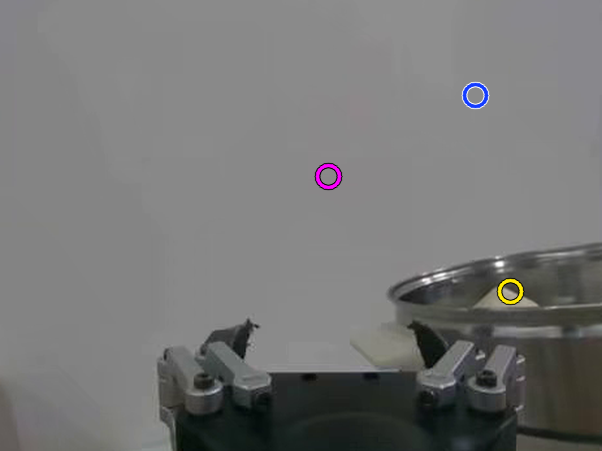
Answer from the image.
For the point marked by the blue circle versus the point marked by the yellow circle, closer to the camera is the point marked by the yellow circle.
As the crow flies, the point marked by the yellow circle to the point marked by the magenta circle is 333 mm.
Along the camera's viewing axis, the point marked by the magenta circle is 667 mm out.
